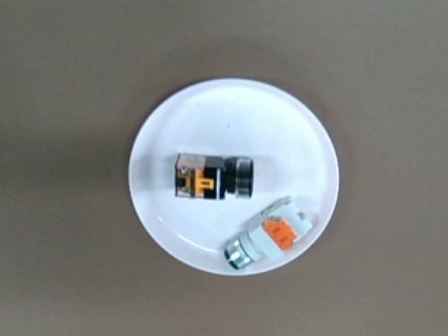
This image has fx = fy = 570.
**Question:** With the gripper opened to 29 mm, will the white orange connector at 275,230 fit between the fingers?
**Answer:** no

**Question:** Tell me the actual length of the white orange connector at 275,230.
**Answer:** It's 80 mm long.

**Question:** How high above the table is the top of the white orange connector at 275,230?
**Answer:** Its top is 27 mm up.

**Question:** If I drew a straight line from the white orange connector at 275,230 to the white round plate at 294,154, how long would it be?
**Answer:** They're about 69 mm apart.

